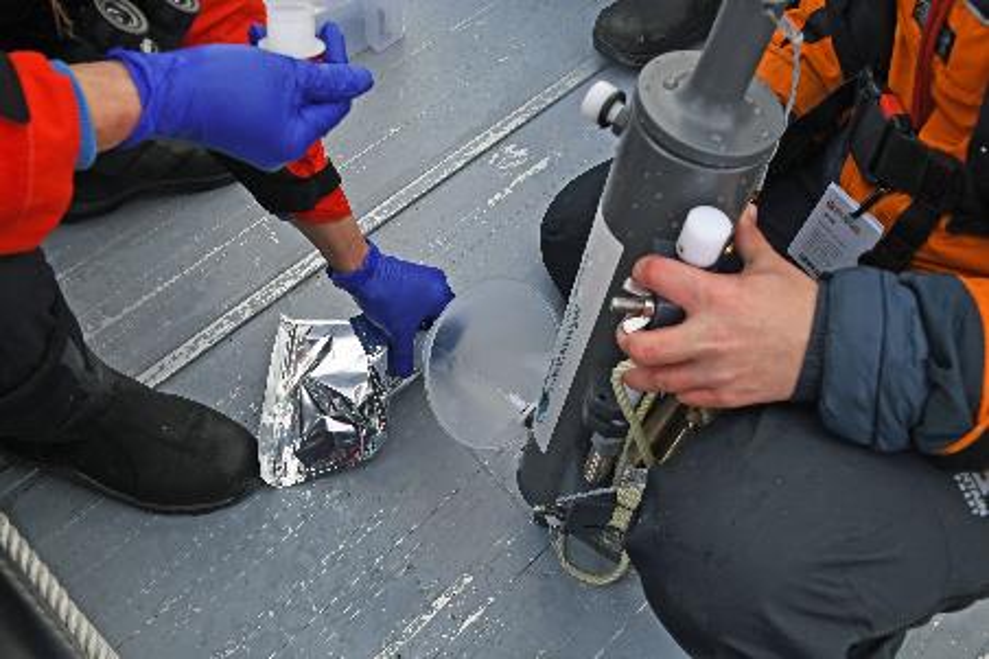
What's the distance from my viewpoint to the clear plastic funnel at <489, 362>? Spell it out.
four feet
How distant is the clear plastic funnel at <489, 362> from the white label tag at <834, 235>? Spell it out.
one foot
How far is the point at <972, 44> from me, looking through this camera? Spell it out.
three feet
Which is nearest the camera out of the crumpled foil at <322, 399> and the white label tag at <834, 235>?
the white label tag
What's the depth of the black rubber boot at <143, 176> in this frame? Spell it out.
five feet
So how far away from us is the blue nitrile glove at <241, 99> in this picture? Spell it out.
four feet
